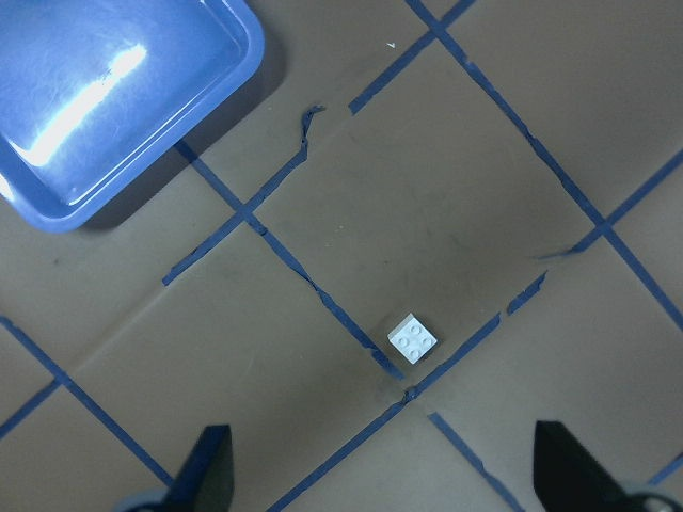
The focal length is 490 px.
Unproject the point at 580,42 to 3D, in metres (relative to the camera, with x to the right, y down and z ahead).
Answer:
(0.210, -0.190, 0.444)

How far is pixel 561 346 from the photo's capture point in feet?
1.570

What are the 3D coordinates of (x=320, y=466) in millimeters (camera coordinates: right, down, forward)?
(-27, 213, 489)

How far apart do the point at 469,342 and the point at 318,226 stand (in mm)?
183

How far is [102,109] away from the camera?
0.445 m

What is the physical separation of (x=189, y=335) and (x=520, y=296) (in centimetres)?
31.9

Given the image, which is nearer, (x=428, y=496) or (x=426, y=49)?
(x=426, y=49)

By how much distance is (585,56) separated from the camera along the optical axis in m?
0.445

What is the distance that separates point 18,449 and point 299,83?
0.449 metres

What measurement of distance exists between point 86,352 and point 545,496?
456 mm

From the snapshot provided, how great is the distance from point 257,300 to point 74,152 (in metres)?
0.215

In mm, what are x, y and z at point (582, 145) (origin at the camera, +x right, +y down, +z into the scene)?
(217, -99, 456)

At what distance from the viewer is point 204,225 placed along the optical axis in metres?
0.460

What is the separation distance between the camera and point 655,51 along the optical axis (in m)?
0.445

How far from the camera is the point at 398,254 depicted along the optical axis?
1.529ft

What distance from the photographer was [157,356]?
0.475m

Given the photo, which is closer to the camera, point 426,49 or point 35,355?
point 426,49

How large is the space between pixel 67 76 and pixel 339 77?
0.244 meters

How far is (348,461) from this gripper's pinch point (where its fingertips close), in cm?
36.2

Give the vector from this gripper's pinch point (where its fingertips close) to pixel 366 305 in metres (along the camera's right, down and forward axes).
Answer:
(0.007, -0.009, 0.312)

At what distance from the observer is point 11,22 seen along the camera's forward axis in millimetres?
434

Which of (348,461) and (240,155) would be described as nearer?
(240,155)

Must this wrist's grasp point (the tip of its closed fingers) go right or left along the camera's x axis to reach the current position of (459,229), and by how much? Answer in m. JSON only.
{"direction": "right", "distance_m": 0.094}

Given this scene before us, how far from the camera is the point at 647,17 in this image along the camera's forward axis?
0.441 meters

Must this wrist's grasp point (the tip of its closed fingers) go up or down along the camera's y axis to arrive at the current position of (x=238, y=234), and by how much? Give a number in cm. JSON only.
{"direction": "up", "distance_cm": 7.7}
